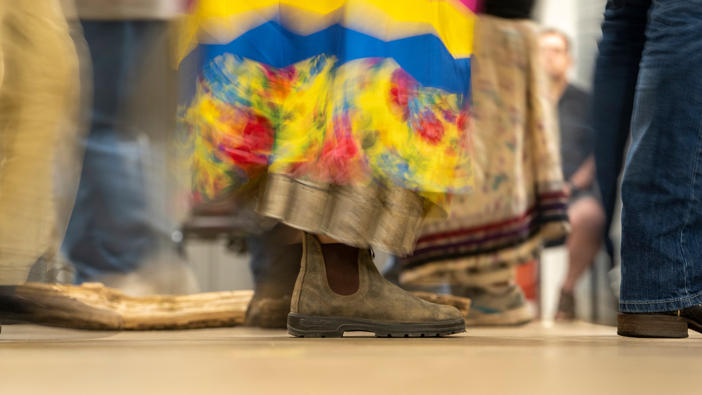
> how long is the brown leather shoe at (362, 304)
(A) 0.2 metres
(B) 0.4 metres
(C) 0.3 metres
(D) 0.1 metres
(C)
> how big is the black rubber sole at (368, 325) lengthwise
(A) 0.1 metres
(B) 0.3 metres
(B)
> I'm trying to figure out if the black rubber sole at (368, 325) or the blurred dancing skirt at (500, 166) is closer to the camera. Which?
(A) the black rubber sole
(B) the blurred dancing skirt
(A)
